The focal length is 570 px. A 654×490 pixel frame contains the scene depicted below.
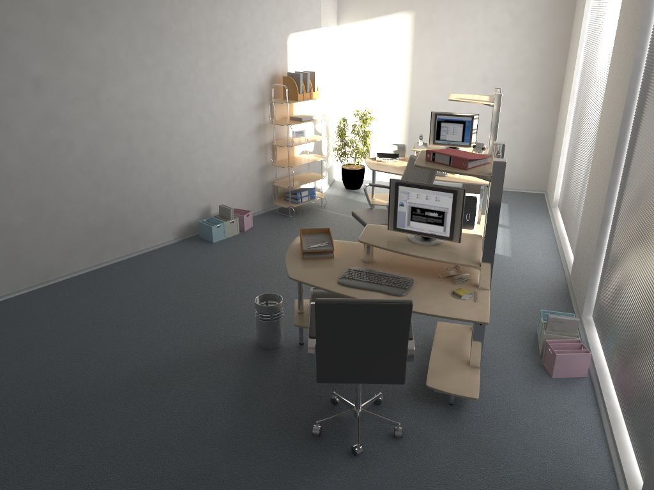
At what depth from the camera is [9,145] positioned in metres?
4.73

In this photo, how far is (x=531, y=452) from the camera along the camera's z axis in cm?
329

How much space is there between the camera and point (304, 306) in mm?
4319

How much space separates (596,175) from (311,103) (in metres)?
3.75

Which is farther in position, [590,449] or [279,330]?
[279,330]

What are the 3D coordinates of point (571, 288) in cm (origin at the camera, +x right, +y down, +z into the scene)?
(222, 39, 515)

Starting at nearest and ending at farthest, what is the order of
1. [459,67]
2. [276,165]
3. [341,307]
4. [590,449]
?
1. [341,307]
2. [590,449]
3. [276,165]
4. [459,67]

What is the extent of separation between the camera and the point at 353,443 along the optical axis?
11.0ft

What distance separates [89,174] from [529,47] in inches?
216

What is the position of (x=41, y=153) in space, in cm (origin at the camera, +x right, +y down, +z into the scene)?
(-249, -80, 494)

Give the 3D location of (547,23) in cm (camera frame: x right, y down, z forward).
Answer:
(275, -276, 705)

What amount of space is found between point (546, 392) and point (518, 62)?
494cm

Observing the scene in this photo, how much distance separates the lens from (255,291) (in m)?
5.14

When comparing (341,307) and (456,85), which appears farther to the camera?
(456,85)

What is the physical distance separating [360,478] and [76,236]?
12.1ft

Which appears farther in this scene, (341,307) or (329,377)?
(329,377)

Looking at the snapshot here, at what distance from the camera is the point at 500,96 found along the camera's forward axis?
18.9 feet

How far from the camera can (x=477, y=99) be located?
5.99 metres

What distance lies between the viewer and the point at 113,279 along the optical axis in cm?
538

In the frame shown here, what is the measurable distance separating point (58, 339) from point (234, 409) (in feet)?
5.60

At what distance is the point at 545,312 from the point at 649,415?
4.88ft

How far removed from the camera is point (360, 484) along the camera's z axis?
307 cm

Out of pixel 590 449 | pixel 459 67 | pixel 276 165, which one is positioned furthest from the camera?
pixel 459 67
